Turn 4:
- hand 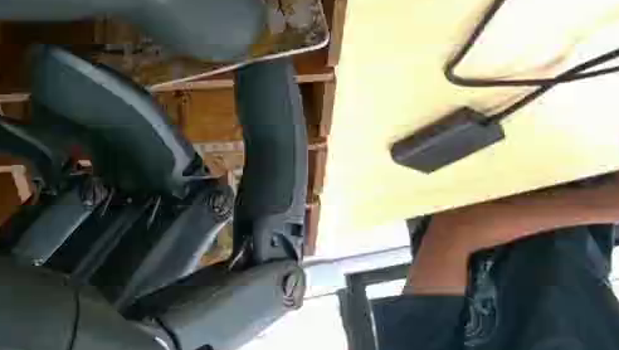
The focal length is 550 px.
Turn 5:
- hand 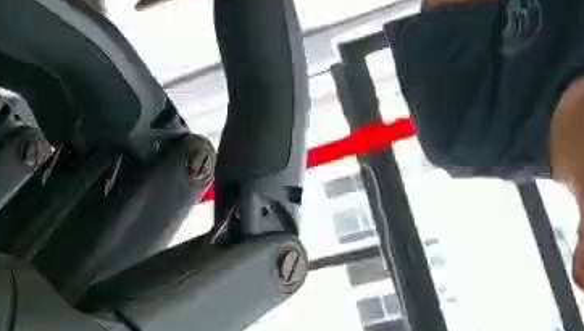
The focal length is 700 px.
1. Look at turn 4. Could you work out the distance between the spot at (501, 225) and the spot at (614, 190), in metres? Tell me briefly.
Between the spot at (501, 225) and the spot at (614, 190), the distance is 0.139 m.
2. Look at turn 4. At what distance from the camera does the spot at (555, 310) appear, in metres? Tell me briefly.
In camera coordinates, the spot at (555, 310) has a depth of 0.749 m.
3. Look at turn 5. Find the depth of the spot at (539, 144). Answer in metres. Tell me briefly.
The distance from the camera to the spot at (539, 144) is 0.766 m.
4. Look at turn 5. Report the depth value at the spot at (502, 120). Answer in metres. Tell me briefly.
Measured from the camera, the spot at (502, 120) is 0.773 m away.
